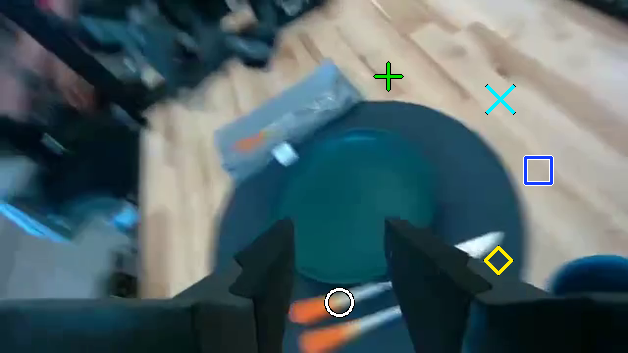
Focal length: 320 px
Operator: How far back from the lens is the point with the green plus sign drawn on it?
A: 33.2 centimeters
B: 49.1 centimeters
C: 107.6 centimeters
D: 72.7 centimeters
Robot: B
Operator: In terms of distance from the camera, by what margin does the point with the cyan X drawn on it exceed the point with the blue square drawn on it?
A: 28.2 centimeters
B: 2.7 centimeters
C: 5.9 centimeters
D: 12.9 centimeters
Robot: C
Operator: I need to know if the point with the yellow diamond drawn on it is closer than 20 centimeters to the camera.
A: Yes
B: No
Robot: B
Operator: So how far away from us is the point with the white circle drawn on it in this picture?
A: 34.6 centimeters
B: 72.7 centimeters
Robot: A
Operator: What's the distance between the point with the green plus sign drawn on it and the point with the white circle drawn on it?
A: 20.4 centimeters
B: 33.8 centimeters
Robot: B
